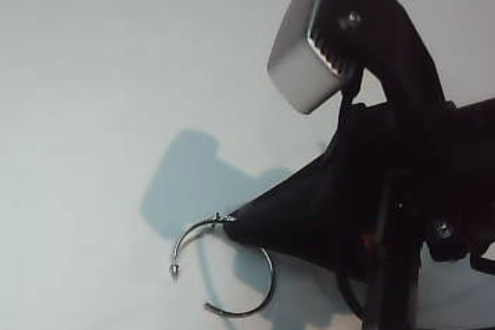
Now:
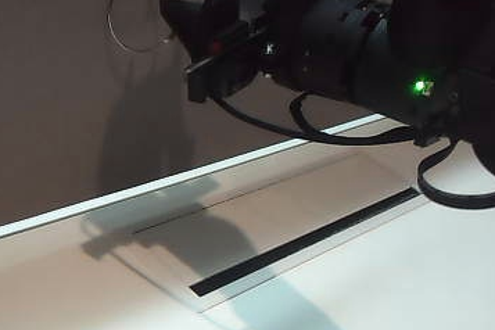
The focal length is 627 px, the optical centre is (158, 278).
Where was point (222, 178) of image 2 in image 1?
out of view
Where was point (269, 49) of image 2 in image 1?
moved
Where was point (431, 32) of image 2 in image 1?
moved
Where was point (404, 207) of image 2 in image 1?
out of view
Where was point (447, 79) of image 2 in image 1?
moved
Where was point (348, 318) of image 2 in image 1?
out of view
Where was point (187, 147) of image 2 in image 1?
out of view
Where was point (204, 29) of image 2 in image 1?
moved
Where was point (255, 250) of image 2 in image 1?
out of view
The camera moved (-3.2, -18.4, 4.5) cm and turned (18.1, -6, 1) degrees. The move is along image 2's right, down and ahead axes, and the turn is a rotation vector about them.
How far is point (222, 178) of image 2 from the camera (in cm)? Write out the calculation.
In image 1: out of view, so can't triangulate
Estimated depth ≈ 67.8 cm
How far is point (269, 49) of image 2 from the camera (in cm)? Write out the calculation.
In image 1: it moved, so can't triangulate
Estimated depth ≈ 38.6 cm
